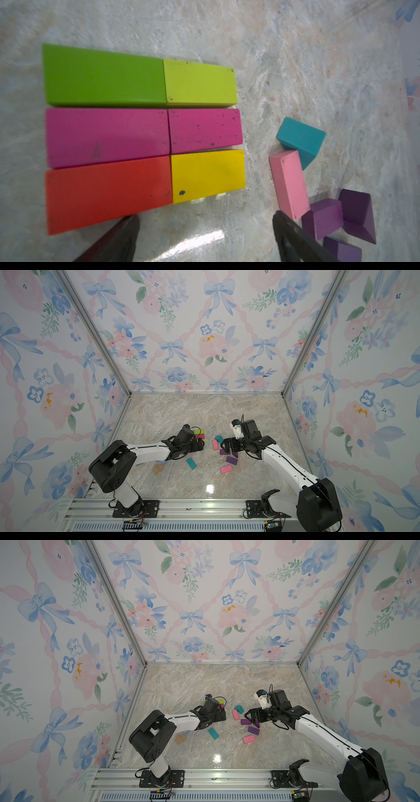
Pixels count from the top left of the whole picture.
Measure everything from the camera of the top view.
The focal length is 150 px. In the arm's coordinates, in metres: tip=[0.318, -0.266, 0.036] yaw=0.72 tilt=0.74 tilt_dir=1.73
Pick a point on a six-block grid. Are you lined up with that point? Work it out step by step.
Six-block grid: at (141, 127)
Going straight down, the gripper lands at: (194, 205)
Gap right in the picture ~ -0.042 m
Gap up in the picture ~ 0.053 m
Picture right, in the arm's axes = (cos(yaw), sin(yaw)) = (cos(0.72), sin(0.72)) = (0.752, 0.659)
Picture up, in the arm's axes = (-sin(yaw), cos(yaw)) = (-0.659, 0.752)
Move = gap right * picture right + gap up * picture up = -0.042 * (0.752, 0.659) + 0.053 * (-0.659, 0.752) = (-0.067, 0.012) m
New position = tip + move = (0.318, -0.266) + (-0.067, 0.012) = (0.251, -0.254) m
Length of the move = sqrt((-0.067)**2 + 0.012**2) = 0.068 m
Lined up (within 0.02 m)? 0.068 >= 0.02, so no
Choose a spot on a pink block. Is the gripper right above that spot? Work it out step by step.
Pink block: at (289, 184)
Going straight down, the gripper lands at: (194, 205)
Gap right in the picture ~ 0.093 m
Gap up in the picture ~ 0.010 m
Picture right, in the arm's axes = (cos(yaw), sin(yaw)) = (cos(0.72), sin(0.72)) = (0.752, 0.659)
Picture up, in the arm's axes = (-sin(yaw), cos(yaw)) = (-0.659, 0.752)
Move = gap right * picture right + gap up * picture up = 0.093 * (0.752, 0.659) + 0.010 * (-0.659, 0.752) = (0.063, 0.069) m
New position = tip + move = (0.318, -0.266) + (0.063, 0.069) = (0.381, -0.197) m
Length of the move = sqrt(0.063**2 + 0.069**2) = 0.093 m
Lined up (within 0.02 m)? 0.093 >= 0.02, so no
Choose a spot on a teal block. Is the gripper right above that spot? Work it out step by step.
Teal block: at (299, 138)
Going straight down, the gripper lands at: (194, 205)
Gap right in the picture ~ 0.113 m
Gap up in the picture ~ 0.053 m
Picture right, in the arm's axes = (cos(yaw), sin(yaw)) = (cos(0.72), sin(0.72)) = (0.752, 0.659)
Picture up, in the arm's axes = (-sin(yaw), cos(yaw)) = (-0.659, 0.752)
Move = gap right * picture right + gap up * picture up = 0.113 * (0.752, 0.659) + 0.053 * (-0.659, 0.752) = (0.050, 0.114) m
New position = tip + move = (0.318, -0.266) + (0.050, 0.114) = (0.368, -0.152) m
Length of the move = sqrt(0.050**2 + 0.114**2) = 0.124 m
Lined up (within 0.02 m)? 0.124 >= 0.02, so no
